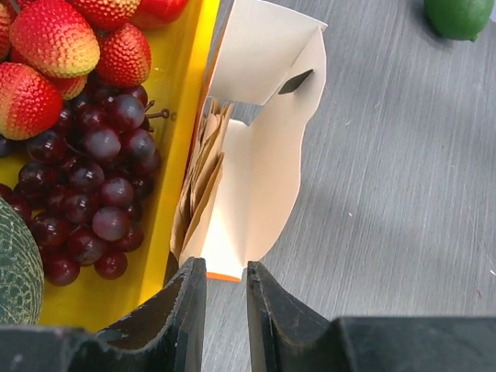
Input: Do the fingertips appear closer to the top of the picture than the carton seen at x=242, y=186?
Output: no
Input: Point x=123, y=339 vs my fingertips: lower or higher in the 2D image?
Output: lower
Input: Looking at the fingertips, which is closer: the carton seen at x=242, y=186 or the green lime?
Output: the carton
